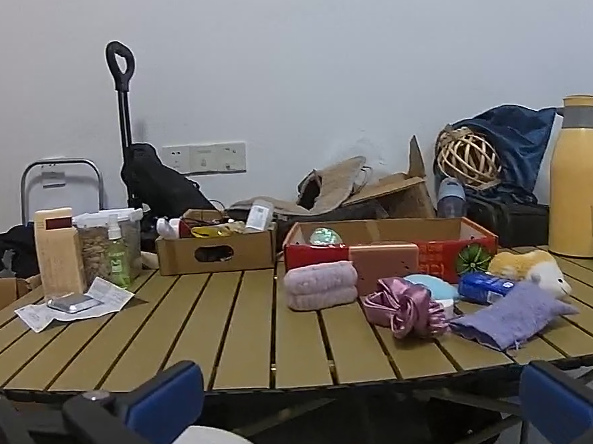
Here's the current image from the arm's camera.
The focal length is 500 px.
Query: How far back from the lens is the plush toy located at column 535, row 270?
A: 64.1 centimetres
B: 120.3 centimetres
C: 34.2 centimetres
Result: A
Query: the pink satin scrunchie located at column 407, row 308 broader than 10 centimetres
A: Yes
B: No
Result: B
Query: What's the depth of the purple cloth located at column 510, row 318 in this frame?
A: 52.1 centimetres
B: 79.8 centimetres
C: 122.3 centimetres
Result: A
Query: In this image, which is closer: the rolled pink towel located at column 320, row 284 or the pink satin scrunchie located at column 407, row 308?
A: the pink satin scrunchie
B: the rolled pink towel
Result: A
